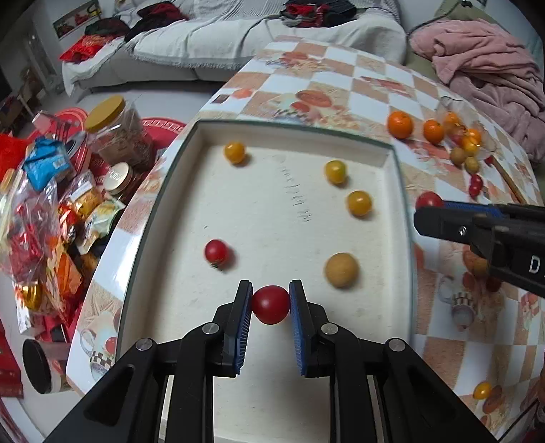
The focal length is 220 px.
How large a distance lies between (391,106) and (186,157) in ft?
1.02

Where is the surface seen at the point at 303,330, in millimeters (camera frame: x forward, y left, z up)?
(78, -12, -42)

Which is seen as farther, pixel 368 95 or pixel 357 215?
pixel 368 95

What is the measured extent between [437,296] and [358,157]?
0.17 metres

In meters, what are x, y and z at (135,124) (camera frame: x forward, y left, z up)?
(0.395, 0.309, 0.222)

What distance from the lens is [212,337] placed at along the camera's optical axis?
0.07 m

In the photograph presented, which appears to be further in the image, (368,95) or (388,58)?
(388,58)

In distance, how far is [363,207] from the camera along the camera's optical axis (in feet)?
0.59

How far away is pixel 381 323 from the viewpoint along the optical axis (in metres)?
0.15

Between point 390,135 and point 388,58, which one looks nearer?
point 390,135

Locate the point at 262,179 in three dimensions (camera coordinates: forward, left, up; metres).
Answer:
(0.208, 0.009, 0.040)

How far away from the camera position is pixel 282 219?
0.19 metres

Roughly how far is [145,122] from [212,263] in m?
0.63

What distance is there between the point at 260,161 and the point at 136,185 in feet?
1.10

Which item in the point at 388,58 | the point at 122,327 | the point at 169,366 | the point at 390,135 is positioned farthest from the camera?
the point at 388,58

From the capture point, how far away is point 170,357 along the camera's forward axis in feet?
0.20

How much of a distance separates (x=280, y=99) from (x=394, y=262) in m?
0.25

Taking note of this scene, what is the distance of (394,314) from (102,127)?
53.9 cm

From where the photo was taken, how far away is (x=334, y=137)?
20.2cm

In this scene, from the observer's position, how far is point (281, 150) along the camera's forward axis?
22.6 centimetres

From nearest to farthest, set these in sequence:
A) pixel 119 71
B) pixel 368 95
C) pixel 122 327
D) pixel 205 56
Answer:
1. pixel 122 327
2. pixel 368 95
3. pixel 205 56
4. pixel 119 71

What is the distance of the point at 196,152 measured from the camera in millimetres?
215

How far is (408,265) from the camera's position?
145 mm
